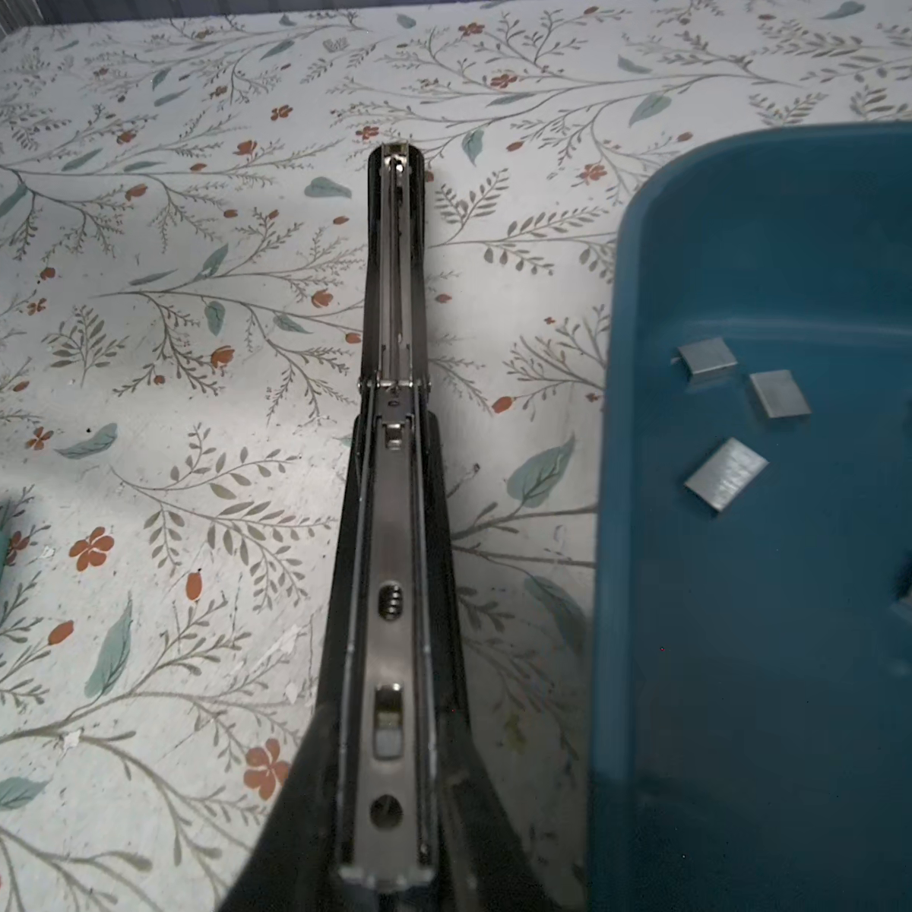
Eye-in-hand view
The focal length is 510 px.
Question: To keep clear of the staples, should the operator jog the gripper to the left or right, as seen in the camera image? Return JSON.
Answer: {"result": "left"}

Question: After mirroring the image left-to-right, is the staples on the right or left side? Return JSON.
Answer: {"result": "left"}

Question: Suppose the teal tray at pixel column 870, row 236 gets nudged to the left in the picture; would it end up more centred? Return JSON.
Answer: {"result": "yes"}

